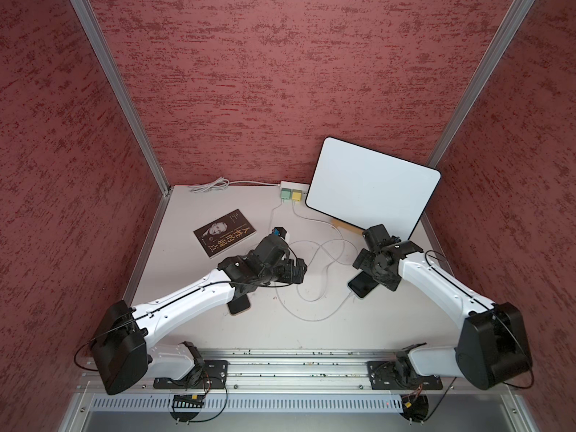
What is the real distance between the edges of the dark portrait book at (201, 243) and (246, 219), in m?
0.203
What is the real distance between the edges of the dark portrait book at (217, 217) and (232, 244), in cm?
14.5
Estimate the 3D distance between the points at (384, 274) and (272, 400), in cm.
45.8
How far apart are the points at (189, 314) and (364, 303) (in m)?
0.631
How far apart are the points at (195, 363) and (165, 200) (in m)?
0.802
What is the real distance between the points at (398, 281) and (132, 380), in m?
0.693
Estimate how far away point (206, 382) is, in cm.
73.2
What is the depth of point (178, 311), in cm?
45.8
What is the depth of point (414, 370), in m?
0.637
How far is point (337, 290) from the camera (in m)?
0.920
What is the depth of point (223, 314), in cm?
86.2
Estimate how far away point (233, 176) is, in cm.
122.7
